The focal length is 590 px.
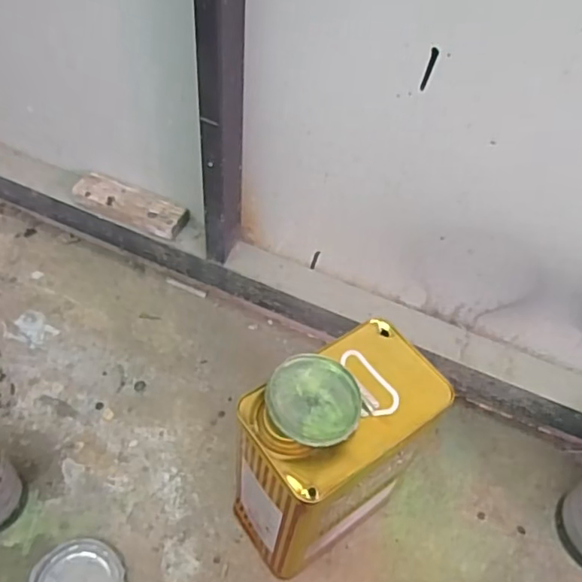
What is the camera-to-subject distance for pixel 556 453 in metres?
0.761

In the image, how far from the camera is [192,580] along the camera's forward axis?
2.059ft

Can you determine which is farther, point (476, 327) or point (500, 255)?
point (476, 327)

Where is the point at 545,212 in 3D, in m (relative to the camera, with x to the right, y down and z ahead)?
(0.232, -0.072, 0.536)

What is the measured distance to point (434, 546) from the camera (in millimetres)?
672

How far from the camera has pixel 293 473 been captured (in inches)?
17.54

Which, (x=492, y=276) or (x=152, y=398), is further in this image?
(x=152, y=398)

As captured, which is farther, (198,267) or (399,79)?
(198,267)

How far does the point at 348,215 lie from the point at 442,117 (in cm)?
16.4

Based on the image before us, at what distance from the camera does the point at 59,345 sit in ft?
2.593

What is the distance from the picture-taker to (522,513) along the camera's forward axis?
704 mm

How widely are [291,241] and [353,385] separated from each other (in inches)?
10.53

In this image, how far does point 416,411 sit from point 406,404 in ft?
0.033

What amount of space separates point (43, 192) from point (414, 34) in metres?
0.537

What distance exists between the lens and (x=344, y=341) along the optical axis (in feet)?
1.759

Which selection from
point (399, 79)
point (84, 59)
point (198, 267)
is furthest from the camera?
point (198, 267)

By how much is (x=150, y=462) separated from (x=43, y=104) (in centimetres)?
46.6

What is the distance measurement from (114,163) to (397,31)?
0.419 meters

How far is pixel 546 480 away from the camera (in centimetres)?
73.3

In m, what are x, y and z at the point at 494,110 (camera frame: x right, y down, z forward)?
(0.170, -0.151, 0.492)

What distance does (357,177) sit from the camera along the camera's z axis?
60.6 cm

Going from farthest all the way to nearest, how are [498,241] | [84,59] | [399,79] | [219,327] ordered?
[219,327] → [84,59] → [498,241] → [399,79]

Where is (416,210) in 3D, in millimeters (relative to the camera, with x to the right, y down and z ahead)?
(130, -84, 607)
